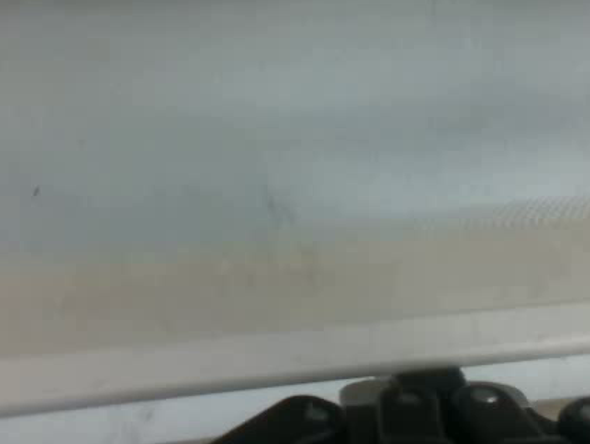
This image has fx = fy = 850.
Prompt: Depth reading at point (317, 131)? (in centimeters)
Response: 33.0 cm

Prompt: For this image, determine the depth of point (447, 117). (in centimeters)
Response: 33.6 cm

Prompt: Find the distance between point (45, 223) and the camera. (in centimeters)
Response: 31.0 cm

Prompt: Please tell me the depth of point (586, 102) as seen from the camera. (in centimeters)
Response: 34.3 cm

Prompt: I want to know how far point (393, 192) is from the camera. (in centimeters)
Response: 32.5 cm

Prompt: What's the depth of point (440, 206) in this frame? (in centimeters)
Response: 32.4 cm

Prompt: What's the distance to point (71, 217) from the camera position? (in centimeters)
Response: 31.1 cm

